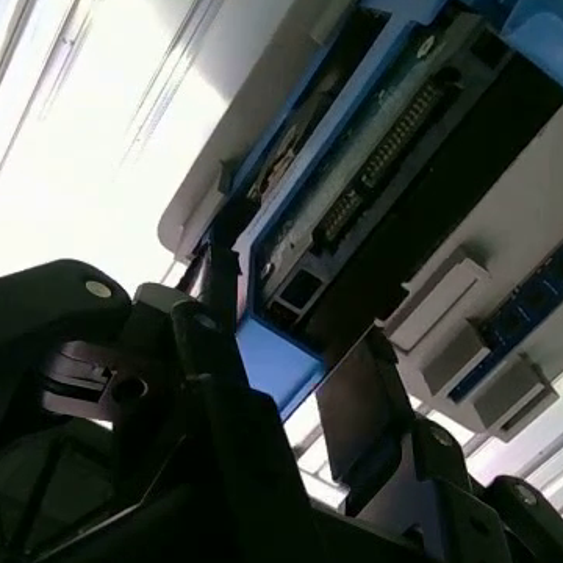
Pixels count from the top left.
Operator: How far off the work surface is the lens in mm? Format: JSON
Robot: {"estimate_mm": 273}
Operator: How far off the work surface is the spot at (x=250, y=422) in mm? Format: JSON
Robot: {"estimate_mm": 200}
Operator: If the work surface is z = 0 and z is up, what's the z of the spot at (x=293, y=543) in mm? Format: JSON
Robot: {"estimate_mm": 221}
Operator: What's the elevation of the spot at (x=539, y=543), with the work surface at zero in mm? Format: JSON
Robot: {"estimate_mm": 197}
